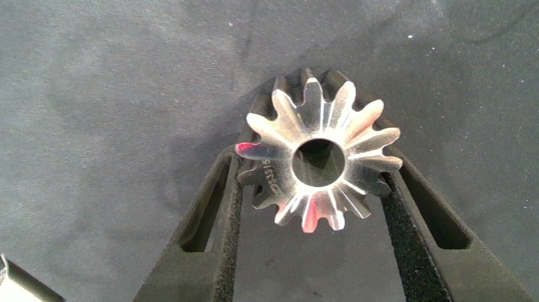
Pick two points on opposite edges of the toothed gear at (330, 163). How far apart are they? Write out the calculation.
Actual span ≈ 4.1 cm
Edge pixels: (265, 116), (372, 193)
Apparent span = √((372 − 265)² + (193 − 116)²) = 132 px
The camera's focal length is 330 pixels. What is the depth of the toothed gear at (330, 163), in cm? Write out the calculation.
Distance from the camera = focal length × actual span / apparent span = 330 × 4.1 / 132 = 10.2 cm
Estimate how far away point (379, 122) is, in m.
0.100
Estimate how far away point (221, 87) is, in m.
0.122
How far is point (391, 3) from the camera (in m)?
0.107
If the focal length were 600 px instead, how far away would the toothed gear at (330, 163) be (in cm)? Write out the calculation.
Distance from the camera = focal length × actual span / apparent span = 600 × 4.1 / 132 = 18.6 cm
